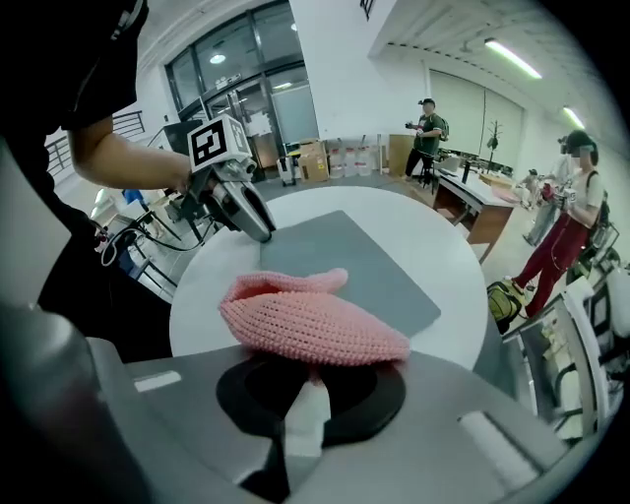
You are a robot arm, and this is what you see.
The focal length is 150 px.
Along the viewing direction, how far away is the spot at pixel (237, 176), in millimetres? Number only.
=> 204
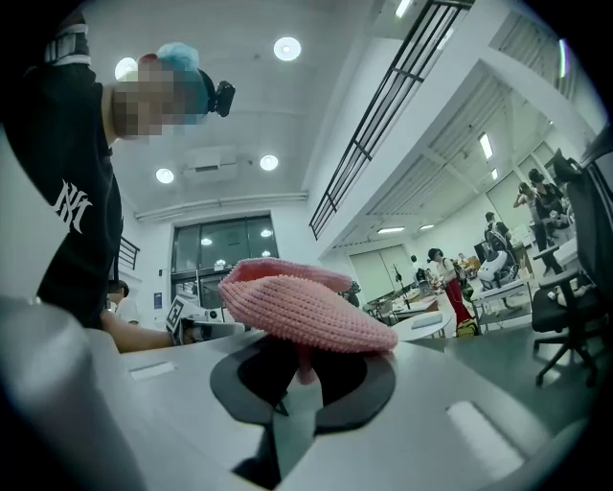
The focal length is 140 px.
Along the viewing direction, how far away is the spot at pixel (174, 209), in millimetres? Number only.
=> 3831
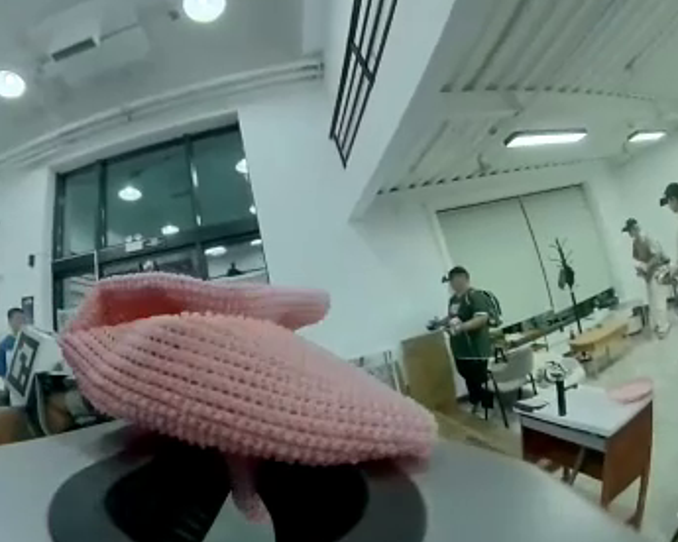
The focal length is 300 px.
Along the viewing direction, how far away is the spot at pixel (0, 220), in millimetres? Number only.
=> 3004
